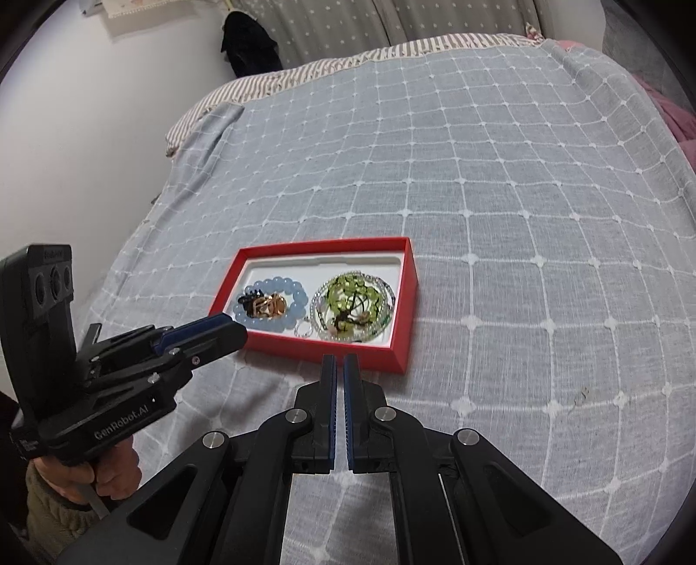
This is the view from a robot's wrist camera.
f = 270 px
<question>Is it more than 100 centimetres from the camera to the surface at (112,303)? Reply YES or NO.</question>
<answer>NO</answer>
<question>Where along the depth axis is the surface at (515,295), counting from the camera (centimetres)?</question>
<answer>Around 20.0 centimetres.</answer>
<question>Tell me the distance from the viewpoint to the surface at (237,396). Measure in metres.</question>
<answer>0.238 metres from the camera.</answer>
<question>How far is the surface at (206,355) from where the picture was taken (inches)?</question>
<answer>Its depth is about 5.7 inches.</answer>
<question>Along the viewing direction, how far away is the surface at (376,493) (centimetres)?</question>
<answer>It's about 15.1 centimetres away.</answer>
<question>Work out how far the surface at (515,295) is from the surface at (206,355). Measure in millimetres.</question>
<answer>They're about 245 millimetres apart.</answer>
